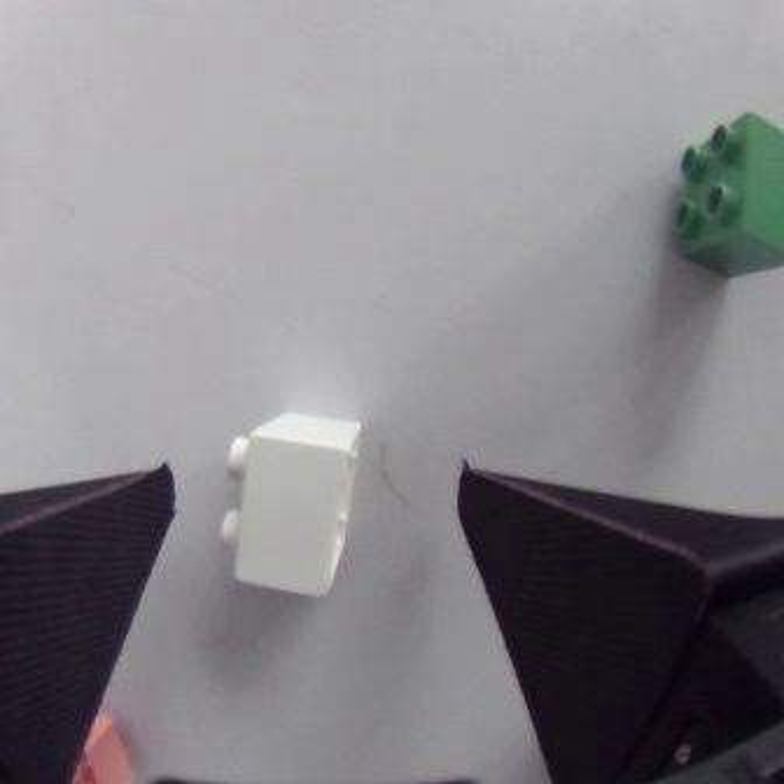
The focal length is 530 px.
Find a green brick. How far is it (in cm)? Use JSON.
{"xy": [743, 192], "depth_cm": 8.2}
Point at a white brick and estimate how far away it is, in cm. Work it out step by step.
Pixel: (297, 505)
Endpoints: (235, 495), (351, 511)
Size in pixels = √((351 − 235)² + (511 − 495)²) = 117 px
Physical size ≈ 2.2 cm
Depth = focal length × physical size / size in pixels = 530 × 2.2 / 117 = 10.0 cm
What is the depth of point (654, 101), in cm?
11.3
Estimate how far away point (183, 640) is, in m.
0.13
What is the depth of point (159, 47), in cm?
13.4
